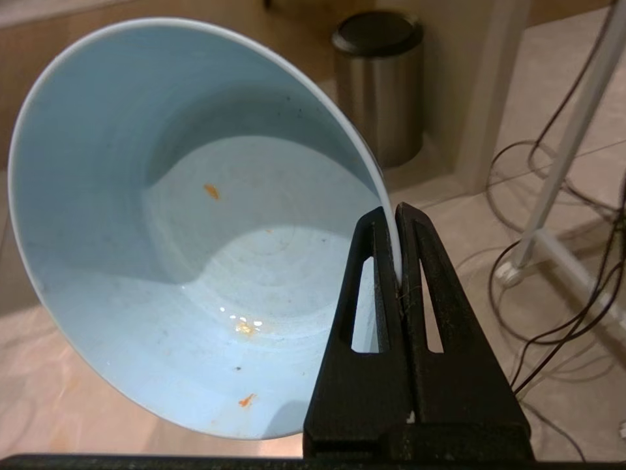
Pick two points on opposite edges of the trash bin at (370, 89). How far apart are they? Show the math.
Physical size ≈ 19.6 cm
Opposite edges: (337, 89), (422, 89)
Size in the image = 422 - 337 = 85 px
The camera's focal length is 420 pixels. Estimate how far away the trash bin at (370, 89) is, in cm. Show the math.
Depth = focal length * physical size / size in the image = 420 * 19.6 / 85 = 96.8 cm
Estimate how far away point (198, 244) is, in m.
0.168
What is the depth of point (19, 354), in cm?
84.1
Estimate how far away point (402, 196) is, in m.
1.039
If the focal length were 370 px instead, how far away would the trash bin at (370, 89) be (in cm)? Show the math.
Depth = focal length * physical size / size in the image = 370 * 19.6 / 85 = 85.3 cm
